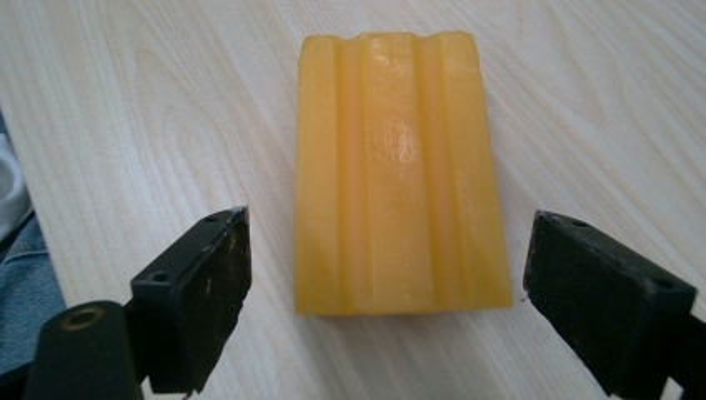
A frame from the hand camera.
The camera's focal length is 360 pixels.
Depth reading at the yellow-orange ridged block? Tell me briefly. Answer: 4.9 inches, roughly.
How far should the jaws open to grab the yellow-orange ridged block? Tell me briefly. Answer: Just about 2.8 inches.
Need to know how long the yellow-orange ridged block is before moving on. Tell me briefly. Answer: 4.2 inches, roughly.
